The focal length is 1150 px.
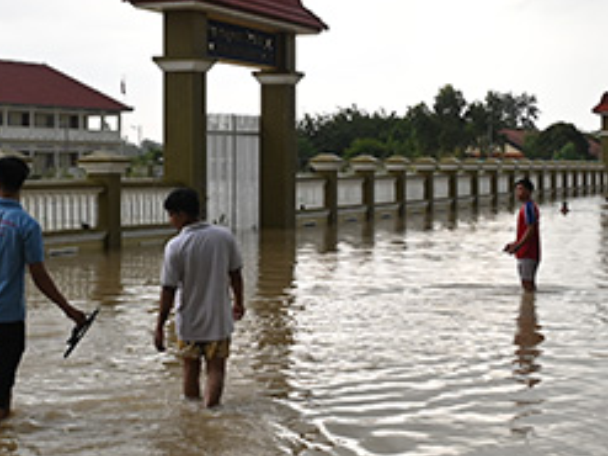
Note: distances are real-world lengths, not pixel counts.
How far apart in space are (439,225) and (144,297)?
57.0 feet

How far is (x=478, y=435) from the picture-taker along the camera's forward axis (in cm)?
725

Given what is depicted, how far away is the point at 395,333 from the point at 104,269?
7.13 meters

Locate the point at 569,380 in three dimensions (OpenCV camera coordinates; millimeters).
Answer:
(2013, 1161, 9066)

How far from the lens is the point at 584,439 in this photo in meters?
7.19

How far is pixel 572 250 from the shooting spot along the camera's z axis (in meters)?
22.6

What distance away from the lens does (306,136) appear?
75.7 m

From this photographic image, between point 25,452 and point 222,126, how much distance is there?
18101 mm

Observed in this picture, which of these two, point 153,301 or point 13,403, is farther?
point 153,301

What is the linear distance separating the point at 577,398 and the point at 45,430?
12.4ft

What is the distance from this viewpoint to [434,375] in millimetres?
9159

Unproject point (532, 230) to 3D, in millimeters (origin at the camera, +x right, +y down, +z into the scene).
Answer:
(2772, 23, 14401)

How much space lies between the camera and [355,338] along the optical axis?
1097 cm

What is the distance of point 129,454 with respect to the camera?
258 inches

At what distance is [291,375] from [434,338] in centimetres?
236

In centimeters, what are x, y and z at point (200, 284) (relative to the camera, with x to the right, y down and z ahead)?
(-68, 37, 746)

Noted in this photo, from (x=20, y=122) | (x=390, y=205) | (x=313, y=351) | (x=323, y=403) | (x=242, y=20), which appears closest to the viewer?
(x=323, y=403)

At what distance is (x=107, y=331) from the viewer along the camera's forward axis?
1112cm

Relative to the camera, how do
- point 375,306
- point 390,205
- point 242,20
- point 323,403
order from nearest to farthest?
point 323,403
point 375,306
point 242,20
point 390,205

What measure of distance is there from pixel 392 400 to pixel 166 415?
1658 millimetres

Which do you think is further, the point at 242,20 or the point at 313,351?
the point at 242,20

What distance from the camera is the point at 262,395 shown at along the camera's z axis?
8.29 meters

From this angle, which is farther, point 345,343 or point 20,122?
point 20,122
